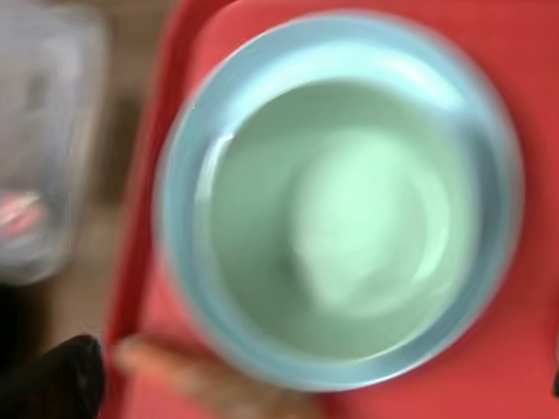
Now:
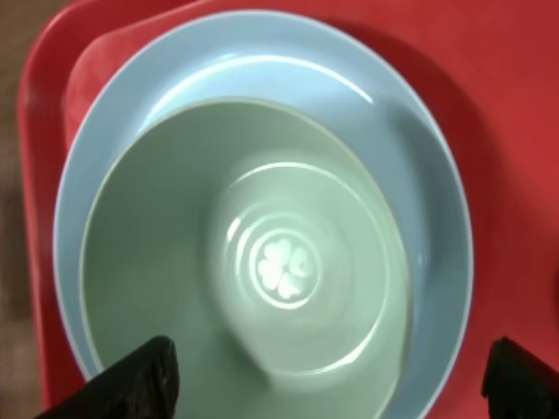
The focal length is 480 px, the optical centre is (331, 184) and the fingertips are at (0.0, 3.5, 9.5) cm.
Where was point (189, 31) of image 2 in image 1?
[337, 20]
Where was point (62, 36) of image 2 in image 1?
out of view
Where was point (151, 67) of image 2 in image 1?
[296, 37]
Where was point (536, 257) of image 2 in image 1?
[546, 266]
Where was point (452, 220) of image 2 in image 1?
[494, 218]
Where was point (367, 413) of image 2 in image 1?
[386, 344]
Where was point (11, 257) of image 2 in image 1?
[112, 151]
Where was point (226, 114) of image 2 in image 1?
[359, 93]
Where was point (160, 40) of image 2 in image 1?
[312, 20]
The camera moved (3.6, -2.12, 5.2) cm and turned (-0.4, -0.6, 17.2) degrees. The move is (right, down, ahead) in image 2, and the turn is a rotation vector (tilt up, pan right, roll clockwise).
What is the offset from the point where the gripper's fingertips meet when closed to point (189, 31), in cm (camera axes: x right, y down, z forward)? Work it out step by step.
In image 1: (337, 20)
Lens distortion: small
Corrected for the turn = (337, 20) rotated by (0.4, 0.6, -17.2) degrees = (293, 21)
Parallax in x = 293 − 189 = 104 px
Pixels from centre = 293 − 331 = -38 px
Depth = (focal length × move right − pixels from centre × move ahead) / parallax = (480 × 3.6 − (-38) × 5.2) / 104 = (1728 − (-197.6)) / 104 = 1925.6 / 104 = 18.5 cm
Right of the camera = (x − centre x) × depth / focal length = (189 − 331) × 18.5 / 480 = -5.5 cm
Down from the camera = (y − centre y) × depth / focal length = (31 − 184) × 18.5 / 480 = -5.9 cm
Offset = (right, down, depth) − fingertips = (-5.5, -5.9, 18.5) − (0.0, 3.5, 9.5) = (-5.5, -9.4, 9.0) cm
Would the fingertips close on that exact spot? no
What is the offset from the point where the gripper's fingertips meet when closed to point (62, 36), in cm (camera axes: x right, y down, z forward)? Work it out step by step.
In image 1: out of view, so can't triangulate
Depth ≈ 23.4 cm
Right of the camera = (x − centre x) × depth / focal length = (62 − 331) × 23.4 / 480 = -13.1 cm
Down from the camera = (y − centre y) × depth / focal length = (36 − 184) × 23.4 / 480 = -7.2 cm
Offset = (right, down, depth) − fingertips = (-13.1, -7.2, 23.4) − (0.0, 3.5, 9.5) = (-13.1, -10.7, 13.9) cm
Would the fingertips close on that exact spot? no
